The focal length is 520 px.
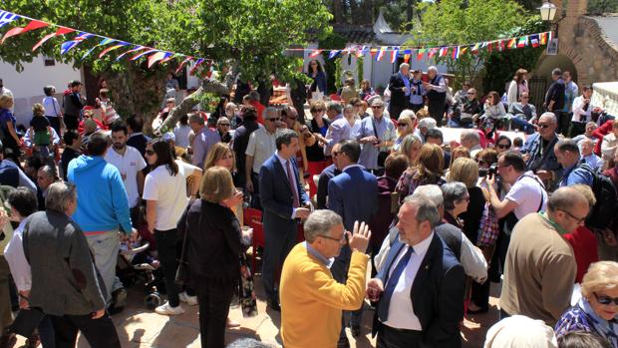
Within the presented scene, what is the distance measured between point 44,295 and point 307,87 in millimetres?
13786

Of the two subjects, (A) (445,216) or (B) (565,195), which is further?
(A) (445,216)

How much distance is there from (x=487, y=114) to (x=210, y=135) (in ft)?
21.5

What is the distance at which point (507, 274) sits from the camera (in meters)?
3.48

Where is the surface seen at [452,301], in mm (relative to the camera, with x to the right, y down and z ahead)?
(813, 725, 2938)

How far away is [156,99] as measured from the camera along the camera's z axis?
857 centimetres

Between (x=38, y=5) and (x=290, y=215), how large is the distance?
5163 mm

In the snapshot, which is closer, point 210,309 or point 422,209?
point 422,209

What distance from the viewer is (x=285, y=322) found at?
3.04 m

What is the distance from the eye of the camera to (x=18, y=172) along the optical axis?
5.05 meters

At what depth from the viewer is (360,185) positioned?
14.8 feet

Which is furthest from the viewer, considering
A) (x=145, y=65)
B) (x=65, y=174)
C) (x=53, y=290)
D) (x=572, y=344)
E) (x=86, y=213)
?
(x=145, y=65)

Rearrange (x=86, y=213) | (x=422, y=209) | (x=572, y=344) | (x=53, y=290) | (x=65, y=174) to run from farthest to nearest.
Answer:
(x=65, y=174) → (x=86, y=213) → (x=53, y=290) → (x=422, y=209) → (x=572, y=344)

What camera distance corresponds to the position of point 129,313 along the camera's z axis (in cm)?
517

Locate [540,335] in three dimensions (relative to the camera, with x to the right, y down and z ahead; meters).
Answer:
(0.95, 0.66, 2.12)

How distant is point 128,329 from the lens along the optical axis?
4.87 metres

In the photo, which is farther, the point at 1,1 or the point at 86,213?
the point at 1,1

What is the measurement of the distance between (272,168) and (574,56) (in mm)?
15741

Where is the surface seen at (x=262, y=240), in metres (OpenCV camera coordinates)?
(-0.53, 0.76, 5.86)

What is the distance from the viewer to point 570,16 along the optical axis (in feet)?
55.8

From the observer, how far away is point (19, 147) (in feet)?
30.5

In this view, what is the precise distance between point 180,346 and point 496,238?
300 centimetres

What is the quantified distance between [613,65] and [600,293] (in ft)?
52.2
